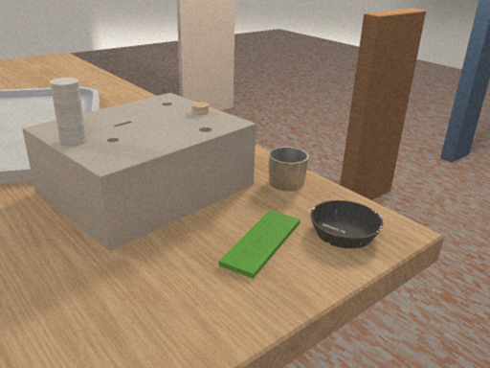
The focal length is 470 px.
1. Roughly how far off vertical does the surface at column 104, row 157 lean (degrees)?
90°
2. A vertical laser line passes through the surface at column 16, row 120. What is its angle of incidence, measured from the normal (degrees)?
0°
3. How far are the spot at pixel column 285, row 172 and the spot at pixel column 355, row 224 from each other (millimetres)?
90 millimetres
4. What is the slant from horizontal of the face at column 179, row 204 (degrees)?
90°
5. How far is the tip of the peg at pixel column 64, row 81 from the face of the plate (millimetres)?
54 millimetres
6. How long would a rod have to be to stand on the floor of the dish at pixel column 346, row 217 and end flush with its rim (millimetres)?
13 millimetres
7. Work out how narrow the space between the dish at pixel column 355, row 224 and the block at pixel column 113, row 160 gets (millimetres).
86 millimetres
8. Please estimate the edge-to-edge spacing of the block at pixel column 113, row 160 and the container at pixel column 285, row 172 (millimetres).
15 millimetres
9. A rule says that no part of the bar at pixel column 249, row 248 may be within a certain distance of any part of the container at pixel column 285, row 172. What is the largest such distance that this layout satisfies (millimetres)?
49 millimetres
